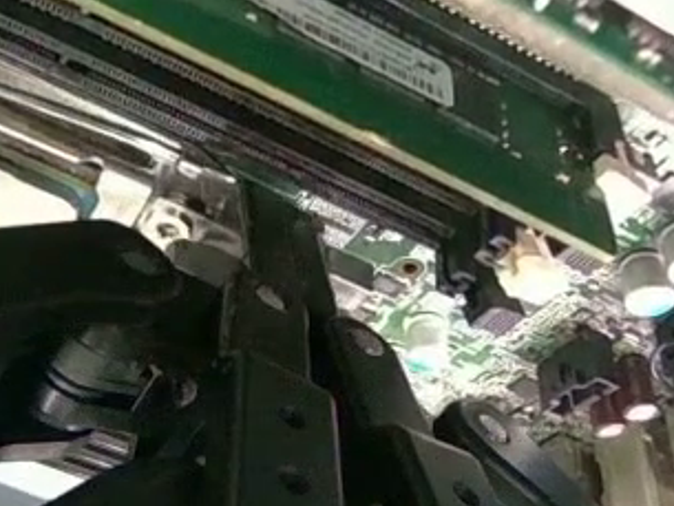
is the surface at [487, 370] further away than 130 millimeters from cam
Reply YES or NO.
YES.

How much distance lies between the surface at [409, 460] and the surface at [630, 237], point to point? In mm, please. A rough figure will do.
Approximately 79 millimeters.

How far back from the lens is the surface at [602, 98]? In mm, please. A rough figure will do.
Maybe 139 millimeters.

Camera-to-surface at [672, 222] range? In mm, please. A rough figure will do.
Its depth is about 158 millimeters.

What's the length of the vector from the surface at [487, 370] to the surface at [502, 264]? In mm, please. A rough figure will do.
I'd say 50 millimeters.

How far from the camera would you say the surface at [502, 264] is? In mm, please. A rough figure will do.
I'd estimate 147 millimeters.

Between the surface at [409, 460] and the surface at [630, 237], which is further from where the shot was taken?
The surface at [630, 237], by depth.

